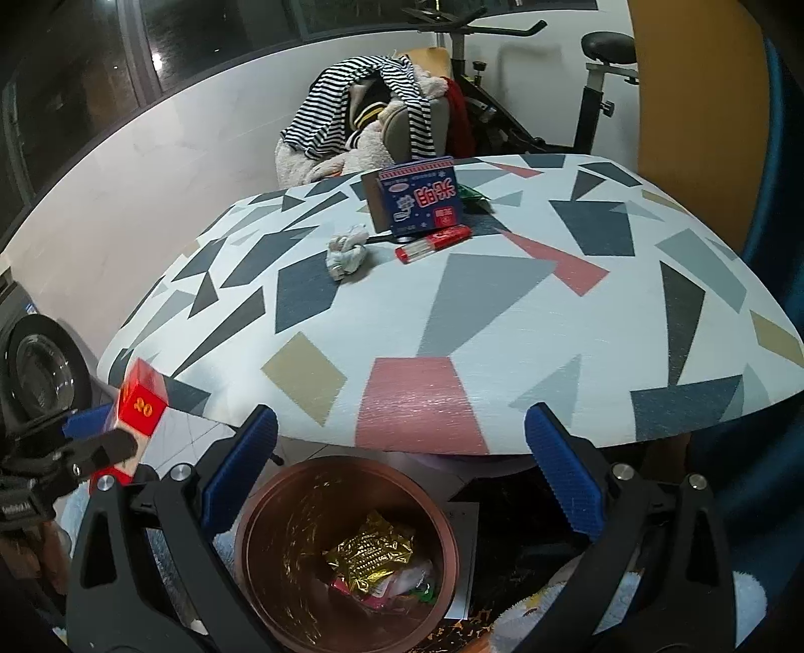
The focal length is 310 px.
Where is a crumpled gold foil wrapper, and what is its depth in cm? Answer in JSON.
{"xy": [370, 553], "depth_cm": 38.2}
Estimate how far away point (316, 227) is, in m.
0.446
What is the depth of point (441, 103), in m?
0.766
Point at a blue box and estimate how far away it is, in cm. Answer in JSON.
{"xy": [420, 200], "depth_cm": 32.6}
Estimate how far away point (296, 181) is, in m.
0.947
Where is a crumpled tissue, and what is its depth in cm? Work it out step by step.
Location: (347, 253)
Edge pixels: (326, 264), (365, 244)
Size in pixels = sqrt((365 - 326)^2 + (264 - 244)^2) = 44 px
True size: about 4.5 cm
Distance from the camera = focal length * true size / size in pixels = 310 * 4.5 / 44 = 31.7 cm
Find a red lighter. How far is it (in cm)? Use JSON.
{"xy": [432, 243], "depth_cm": 31.5}
